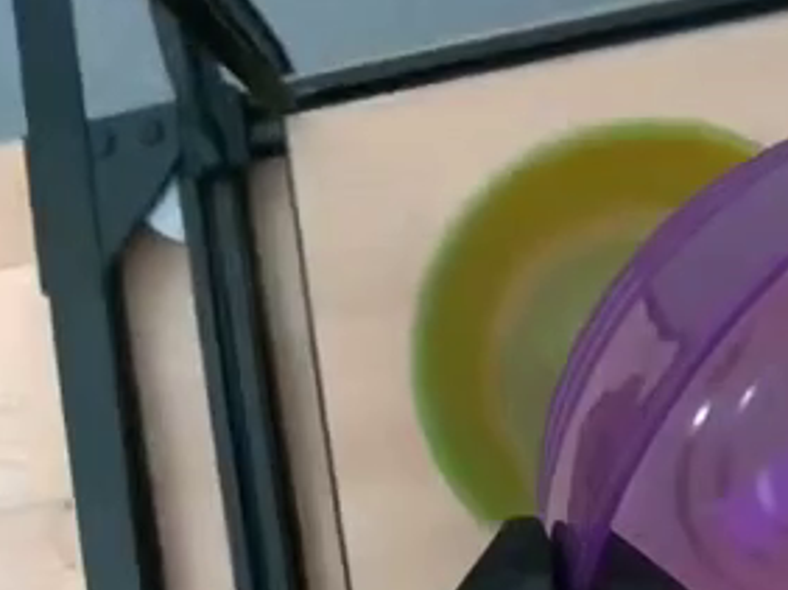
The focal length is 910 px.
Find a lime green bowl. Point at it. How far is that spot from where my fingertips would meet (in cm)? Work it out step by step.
Where the fingertips would meet: at (569, 565), depth: about 11.0 cm
Lime green bowl: at (549, 230), depth: about 23.4 cm
Forward = object depth - fingertip depth = 23.4 - 11.0 = 12.4 cm
Right of the fingertips: about 0.6 cm
Down from the fingertips: about -6.4 cm
Total distance = sqrt(forward^2 + right^2 + down^2) = sqrt(12.4^2 + 0.6^2 + (-6.4)^2) = 14.0 cm
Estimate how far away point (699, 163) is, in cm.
22.6
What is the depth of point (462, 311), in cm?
23.4
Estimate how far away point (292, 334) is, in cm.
32.2
